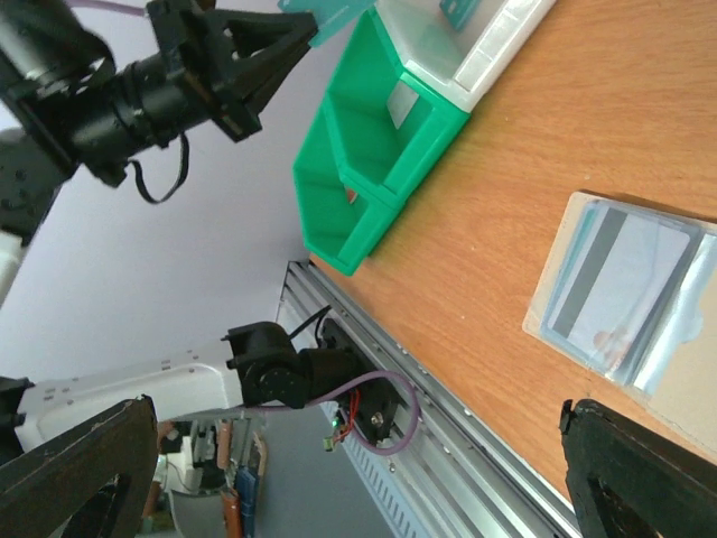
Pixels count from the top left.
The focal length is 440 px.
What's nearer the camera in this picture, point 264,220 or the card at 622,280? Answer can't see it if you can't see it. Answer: card at 622,280
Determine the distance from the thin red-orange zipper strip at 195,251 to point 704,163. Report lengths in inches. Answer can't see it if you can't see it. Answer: can't see it
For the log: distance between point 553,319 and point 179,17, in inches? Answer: 12.5
